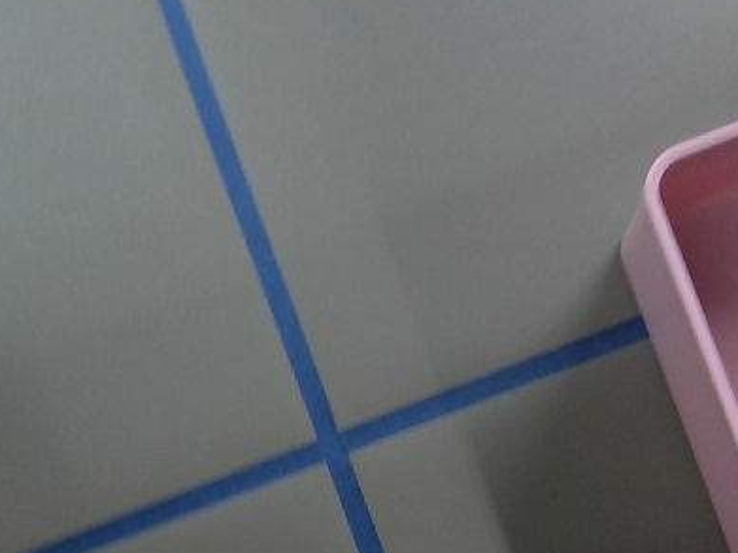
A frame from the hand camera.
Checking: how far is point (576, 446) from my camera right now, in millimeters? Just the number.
357
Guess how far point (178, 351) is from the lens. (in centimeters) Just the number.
37.8
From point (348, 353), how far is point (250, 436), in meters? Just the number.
0.054
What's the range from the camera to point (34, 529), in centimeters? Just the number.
37.6
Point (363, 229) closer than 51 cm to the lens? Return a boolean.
True
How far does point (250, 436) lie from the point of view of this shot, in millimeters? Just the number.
371
